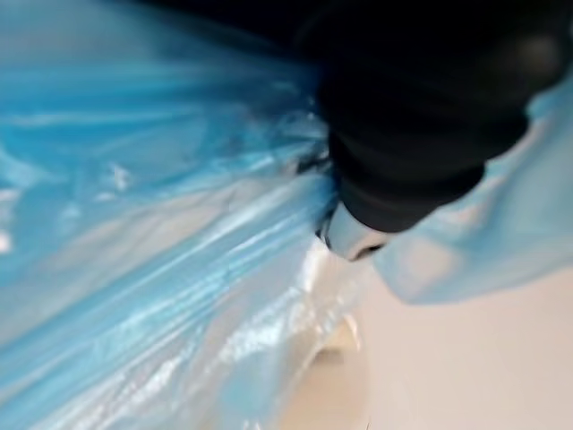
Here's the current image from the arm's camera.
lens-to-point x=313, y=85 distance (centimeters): 9.2
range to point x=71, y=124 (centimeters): 8.4
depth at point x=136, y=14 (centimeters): 7.8
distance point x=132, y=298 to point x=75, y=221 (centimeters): 3.6
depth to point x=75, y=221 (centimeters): 9.2
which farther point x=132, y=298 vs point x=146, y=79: point x=132, y=298
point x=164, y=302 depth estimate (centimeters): 11.5
